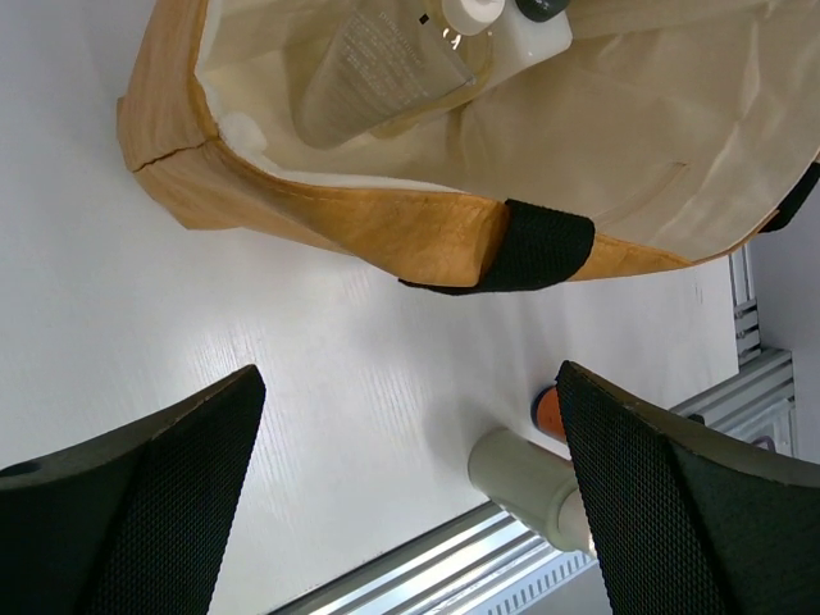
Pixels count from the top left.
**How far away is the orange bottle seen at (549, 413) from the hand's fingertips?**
40.3 centimeters

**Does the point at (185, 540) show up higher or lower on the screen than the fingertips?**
Lower

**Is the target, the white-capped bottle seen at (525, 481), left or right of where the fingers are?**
Right

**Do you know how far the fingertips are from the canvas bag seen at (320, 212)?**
5.2 centimeters

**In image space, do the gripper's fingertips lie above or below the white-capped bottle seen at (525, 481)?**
Above

